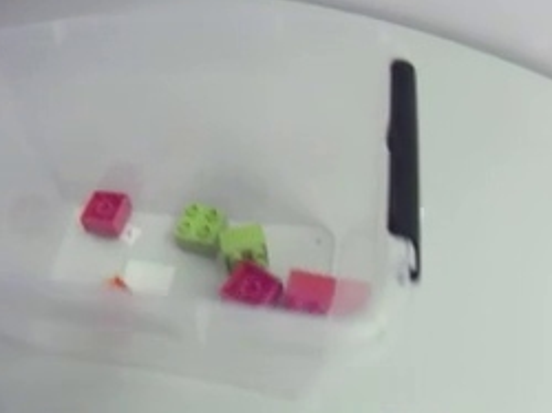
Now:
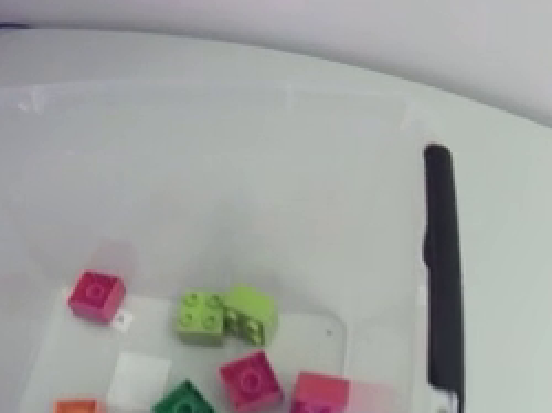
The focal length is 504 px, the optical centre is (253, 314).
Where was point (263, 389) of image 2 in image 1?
[262, 293]
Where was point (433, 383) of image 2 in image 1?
[391, 230]
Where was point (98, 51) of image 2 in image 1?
[103, 0]
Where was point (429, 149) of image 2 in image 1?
[395, 63]
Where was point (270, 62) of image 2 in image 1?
[266, 8]
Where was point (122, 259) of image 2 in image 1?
[129, 179]
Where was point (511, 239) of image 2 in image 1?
[488, 166]
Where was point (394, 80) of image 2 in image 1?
[383, 24]
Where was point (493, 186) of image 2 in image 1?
[473, 119]
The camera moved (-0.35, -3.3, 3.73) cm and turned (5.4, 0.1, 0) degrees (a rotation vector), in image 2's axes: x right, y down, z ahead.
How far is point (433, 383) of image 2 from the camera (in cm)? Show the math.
In image 1: (391, 230)
Lens distortion: too large to triangulate
Estimated depth: about 14.1 cm
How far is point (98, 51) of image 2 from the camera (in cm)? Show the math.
In image 1: (103, 0)
Lens distortion: too large to triangulate
Estimated depth: about 57.4 cm
